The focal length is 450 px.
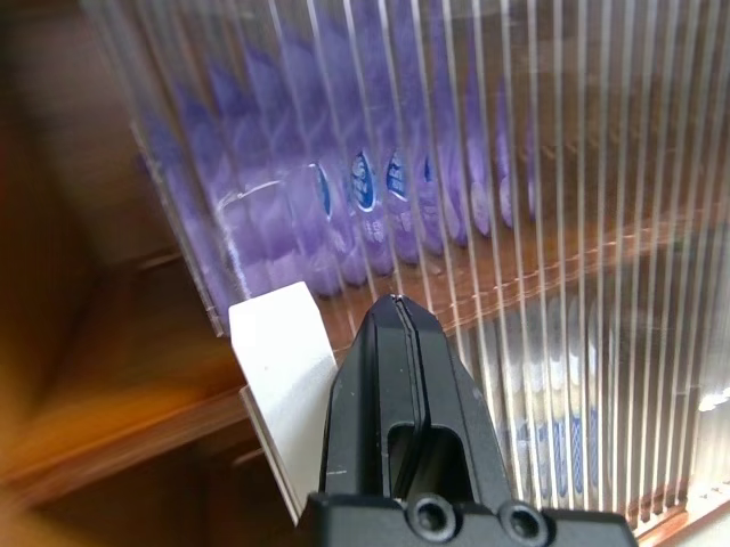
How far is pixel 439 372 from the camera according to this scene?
0.076 m

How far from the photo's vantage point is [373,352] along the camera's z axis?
8.2 cm

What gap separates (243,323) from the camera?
0.097 meters

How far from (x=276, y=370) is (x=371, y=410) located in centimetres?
2.6

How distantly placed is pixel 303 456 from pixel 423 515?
3.6cm

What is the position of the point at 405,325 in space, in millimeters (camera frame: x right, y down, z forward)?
(8, 10, 88)

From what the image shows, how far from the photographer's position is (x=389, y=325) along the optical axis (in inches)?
3.47

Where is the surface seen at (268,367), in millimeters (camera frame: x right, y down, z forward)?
(-19, 19, 90)

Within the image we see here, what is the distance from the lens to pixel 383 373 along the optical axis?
0.248 feet

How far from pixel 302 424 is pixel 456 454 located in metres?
0.033

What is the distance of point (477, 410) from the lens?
71 mm

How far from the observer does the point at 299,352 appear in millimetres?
91

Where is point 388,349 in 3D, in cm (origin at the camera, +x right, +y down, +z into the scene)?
(0.4, 1.3, 8.1)

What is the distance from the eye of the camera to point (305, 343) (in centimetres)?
9.1

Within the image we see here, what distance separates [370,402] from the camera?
0.072 metres
